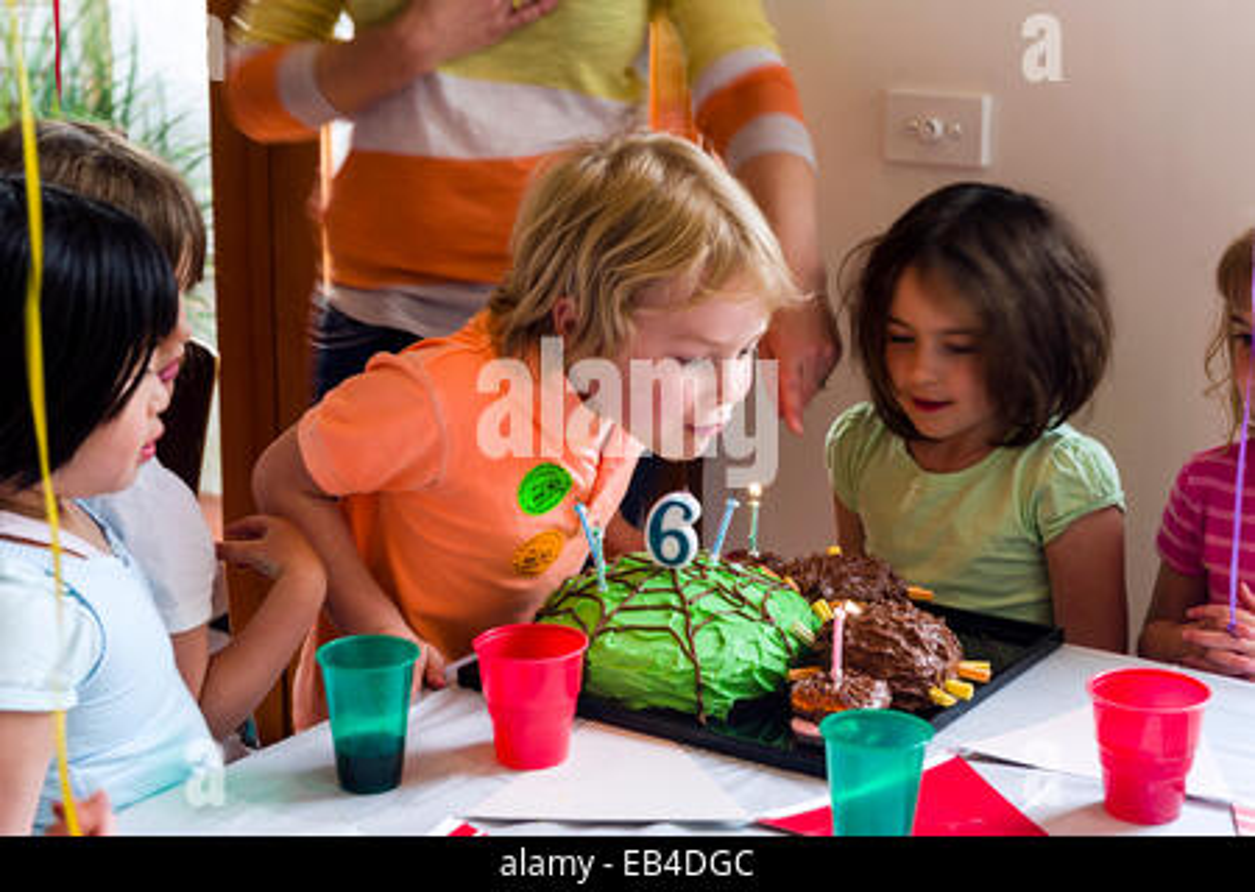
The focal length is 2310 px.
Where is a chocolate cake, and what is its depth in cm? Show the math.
Location: (832, 575)
Edge pixels: (729, 558), (904, 586)
Apparent span = √((904 - 729)² + (586 - 558)²) = 177 px
Physical span ≈ 13.2 cm
Distance = focal length · physical span / apparent span = 2310 · 13.2 / 177 = 172.3 cm
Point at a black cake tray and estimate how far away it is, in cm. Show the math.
Location: (776, 714)
Edge pixels: (464, 687), (1061, 642)
Apparent span = √((1061 - 464)² + (687 - 642)²) = 599 px
Physical span ≈ 39.3 cm
Distance = focal length · physical span / apparent span = 2310 · 39.3 / 599 = 151.6 cm
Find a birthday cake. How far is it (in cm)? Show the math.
Location: (684, 631)
Edge pixels: (536, 620), (812, 639)
Apparent span = √((812 - 536)² + (639 - 620)²) = 277 px
Physical span ≈ 18.7 cm
Distance = focal length · physical span / apparent span = 2310 · 18.7 / 277 = 155.9 cm
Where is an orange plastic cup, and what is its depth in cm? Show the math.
Location: (1147, 740)
Edge pixels: (1144, 823), (1150, 670)
Apparent span = √((1150 - 1144)² + (823 - 670)²) = 153 px
Physical span ≈ 9.2 cm
Distance = focal length · physical span / apparent span = 2310 · 9.2 / 153 = 138.9 cm
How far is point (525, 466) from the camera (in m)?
1.74
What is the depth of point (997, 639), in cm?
169.8
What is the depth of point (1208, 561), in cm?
184.8
